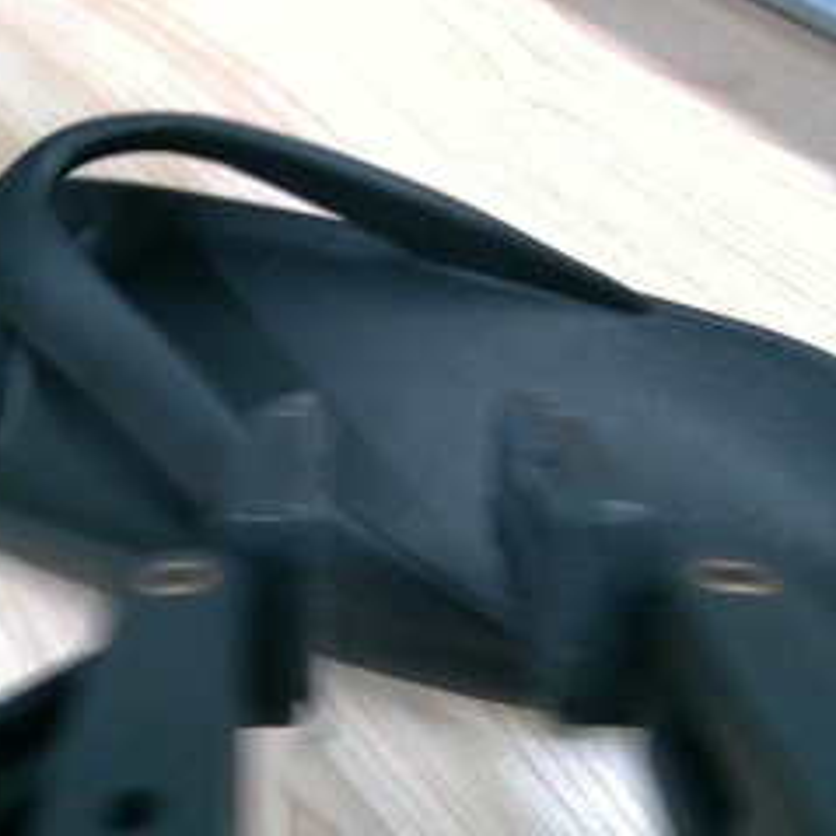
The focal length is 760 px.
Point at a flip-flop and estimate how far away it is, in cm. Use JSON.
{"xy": [106, 313], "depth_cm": 17.0}
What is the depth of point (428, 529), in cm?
17.5
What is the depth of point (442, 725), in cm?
16.5
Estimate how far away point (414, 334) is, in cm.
19.8
